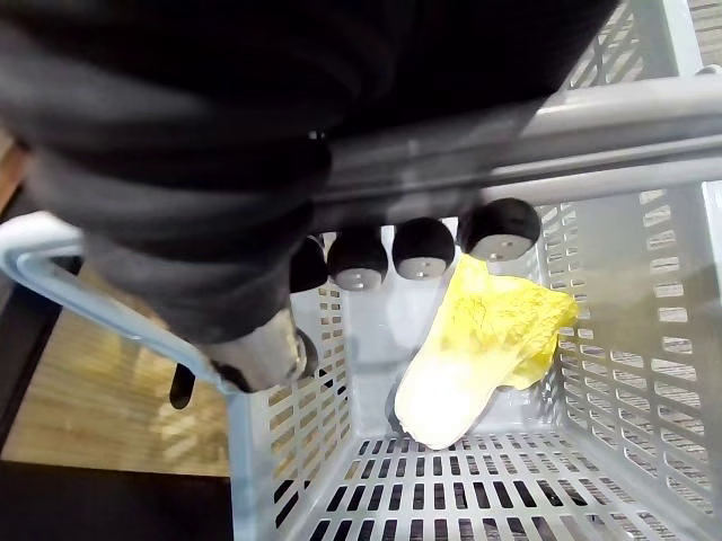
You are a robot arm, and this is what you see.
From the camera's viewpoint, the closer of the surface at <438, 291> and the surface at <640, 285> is the surface at <640, 285>.
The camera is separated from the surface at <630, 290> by nine inches.
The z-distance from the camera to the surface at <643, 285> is eight inches.
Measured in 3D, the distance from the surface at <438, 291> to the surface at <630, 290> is six inches.
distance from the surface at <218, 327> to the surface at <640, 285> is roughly ten inches
